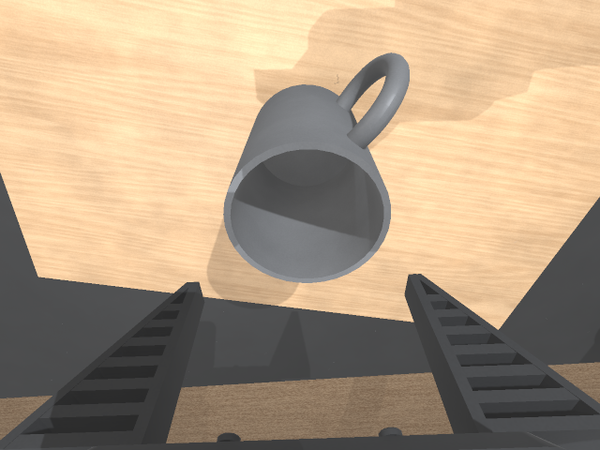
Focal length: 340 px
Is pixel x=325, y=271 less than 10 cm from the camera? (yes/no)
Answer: No.
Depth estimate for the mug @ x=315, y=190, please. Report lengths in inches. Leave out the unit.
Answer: 9.3
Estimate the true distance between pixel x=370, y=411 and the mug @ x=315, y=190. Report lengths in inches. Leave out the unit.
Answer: 86.8
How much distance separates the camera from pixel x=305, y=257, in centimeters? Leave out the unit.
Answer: 17.7
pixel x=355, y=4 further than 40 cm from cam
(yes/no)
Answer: No.
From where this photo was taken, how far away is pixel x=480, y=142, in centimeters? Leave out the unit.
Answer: 23.0
